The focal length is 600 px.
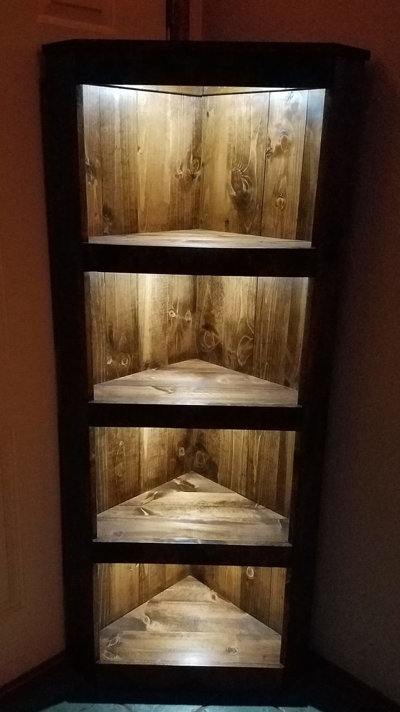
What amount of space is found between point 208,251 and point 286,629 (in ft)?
3.62

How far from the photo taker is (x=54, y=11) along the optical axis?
4.86 feet

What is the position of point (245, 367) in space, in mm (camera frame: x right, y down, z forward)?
(136, 35, 1801)

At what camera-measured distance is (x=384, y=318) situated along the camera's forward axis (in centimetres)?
154

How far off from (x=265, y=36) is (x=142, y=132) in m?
0.42

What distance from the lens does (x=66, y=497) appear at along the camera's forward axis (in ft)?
5.55

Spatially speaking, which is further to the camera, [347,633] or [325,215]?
[347,633]

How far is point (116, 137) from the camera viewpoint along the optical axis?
1.57m

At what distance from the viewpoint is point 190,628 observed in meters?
1.88

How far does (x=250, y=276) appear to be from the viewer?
149cm

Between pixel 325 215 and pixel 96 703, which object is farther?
pixel 96 703

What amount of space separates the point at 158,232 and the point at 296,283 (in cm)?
42

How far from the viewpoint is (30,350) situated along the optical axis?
1.60 m

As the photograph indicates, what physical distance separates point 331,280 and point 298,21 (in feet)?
2.22

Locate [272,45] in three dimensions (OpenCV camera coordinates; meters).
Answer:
(0.15, -0.65, 1.30)

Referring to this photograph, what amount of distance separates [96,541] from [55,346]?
1.81ft

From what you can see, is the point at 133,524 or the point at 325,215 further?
the point at 133,524

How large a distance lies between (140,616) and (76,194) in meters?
1.33

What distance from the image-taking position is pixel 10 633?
171cm

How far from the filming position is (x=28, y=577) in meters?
1.72

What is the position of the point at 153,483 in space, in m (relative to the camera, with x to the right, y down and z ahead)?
(-0.15, 0.42, 1.96)
